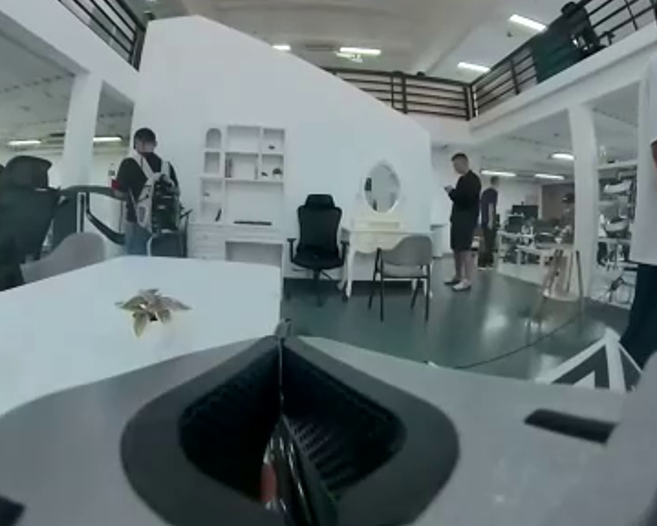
From the viewpoint of this photo, the point at (401, 189) is three hundred twenty-four centimetres away.
When the point at (430, 72) and the point at (236, 114) are compared by camera distance, the farther is the point at (430, 72).
Ranking the point at (77, 292) and the point at (350, 252) by depth, the farther comes out as the point at (350, 252).
The point at (350, 252) and the point at (236, 114) are two hundred centimetres apart.
Looking through the camera, the point at (429, 2) is about four hundred thirty-four centimetres away.
The z-distance from the camera to the point at (103, 230) is one hundred sixty-eight centimetres.
Measured in 3D, the distance from the point at (430, 72) to the point at (401, 189) is five hundred twelve centimetres.
